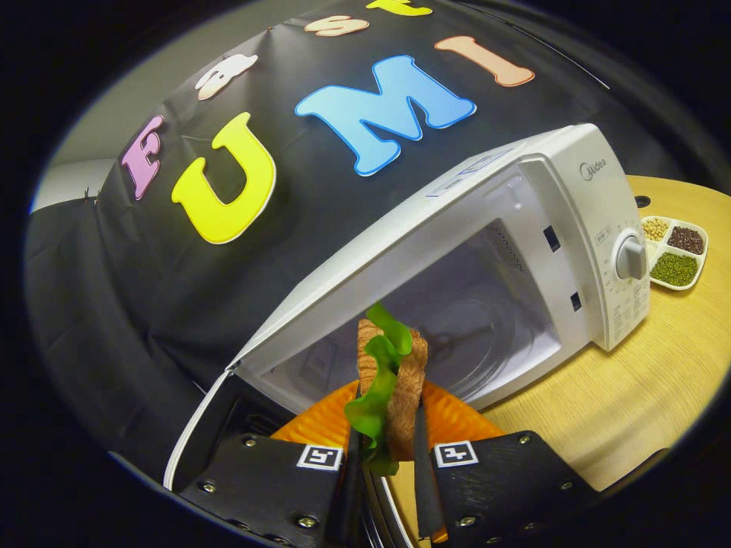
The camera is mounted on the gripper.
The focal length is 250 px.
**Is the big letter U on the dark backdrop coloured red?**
No, it's yellow.

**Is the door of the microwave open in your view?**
Yes, the microwave door is open.

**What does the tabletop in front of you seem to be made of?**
Light-coloured wood

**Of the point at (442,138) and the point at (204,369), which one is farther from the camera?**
The point at (204,369).

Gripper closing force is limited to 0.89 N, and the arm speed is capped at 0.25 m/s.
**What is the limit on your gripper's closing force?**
The gripper's closing force is limited to 0.89 N.

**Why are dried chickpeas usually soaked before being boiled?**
To soften them and shorten cooking time

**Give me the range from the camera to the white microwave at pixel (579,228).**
Approximately 4.6 inches.

